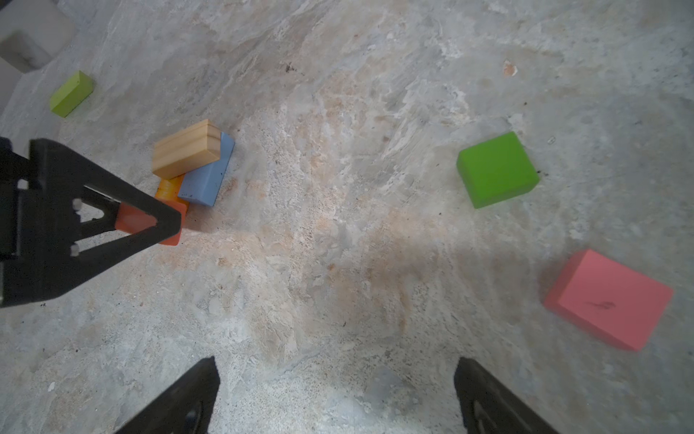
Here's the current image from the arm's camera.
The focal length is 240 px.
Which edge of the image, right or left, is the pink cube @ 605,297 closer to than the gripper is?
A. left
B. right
B.
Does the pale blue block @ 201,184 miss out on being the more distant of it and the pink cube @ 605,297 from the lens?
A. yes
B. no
B.
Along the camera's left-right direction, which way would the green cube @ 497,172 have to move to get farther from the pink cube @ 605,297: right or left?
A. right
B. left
B.
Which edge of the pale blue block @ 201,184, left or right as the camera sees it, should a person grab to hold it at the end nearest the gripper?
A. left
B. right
B.
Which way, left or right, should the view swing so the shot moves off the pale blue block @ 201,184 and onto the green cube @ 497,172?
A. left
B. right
B.
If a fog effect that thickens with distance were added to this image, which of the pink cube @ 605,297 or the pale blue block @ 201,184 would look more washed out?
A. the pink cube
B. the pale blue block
B.
